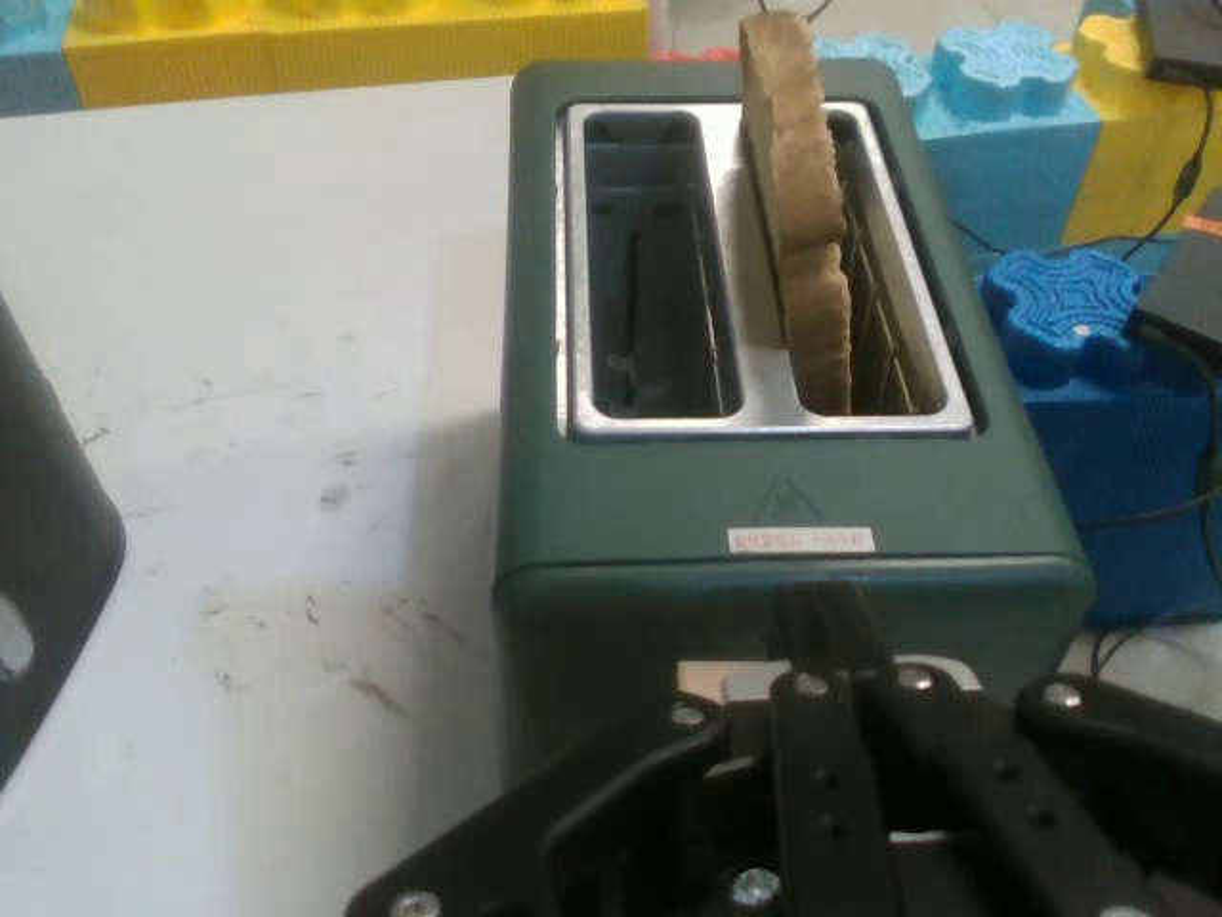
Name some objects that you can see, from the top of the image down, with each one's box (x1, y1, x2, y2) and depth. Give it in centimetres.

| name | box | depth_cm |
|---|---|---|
| blue toy block | [0, 0, 82, 117] | 84.6 |
| yellow toy block | [65, 0, 279, 107] | 84.9 |
| bread slice | [741, 11, 852, 415] | 26.2 |
| yellow toy block | [1064, 15, 1222, 243] | 113.9 |
| blue toy block | [817, 23, 1102, 250] | 109.7 |
| light blue toy block | [932, 23, 1077, 124] | 109.1 |
| light blue toy block | [815, 32, 934, 115] | 110.2 |
| green toaster | [493, 61, 1094, 774] | 24.8 |
| blue toy block | [981, 252, 1222, 625] | 85.6 |
| black plastic object | [0, 298, 124, 787] | 38.1 |

